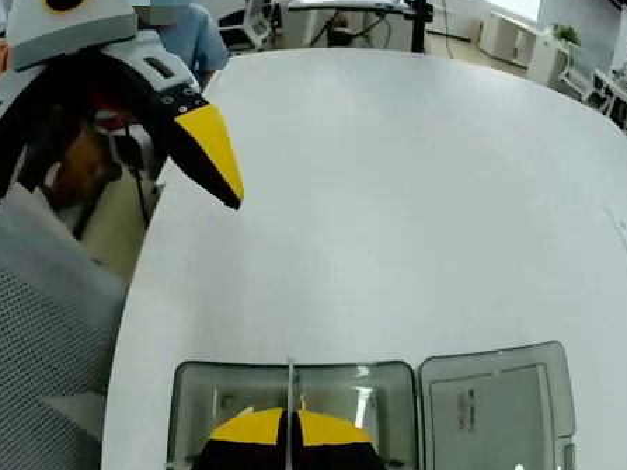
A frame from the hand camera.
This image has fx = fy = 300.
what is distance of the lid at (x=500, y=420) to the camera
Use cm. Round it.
about 12 centimetres
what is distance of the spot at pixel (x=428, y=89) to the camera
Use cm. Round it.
about 41 centimetres
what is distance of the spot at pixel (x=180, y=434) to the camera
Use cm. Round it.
about 11 centimetres
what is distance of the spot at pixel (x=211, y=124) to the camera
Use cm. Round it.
about 12 centimetres
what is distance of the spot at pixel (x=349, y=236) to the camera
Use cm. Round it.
about 23 centimetres
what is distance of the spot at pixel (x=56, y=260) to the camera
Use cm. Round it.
about 15 centimetres
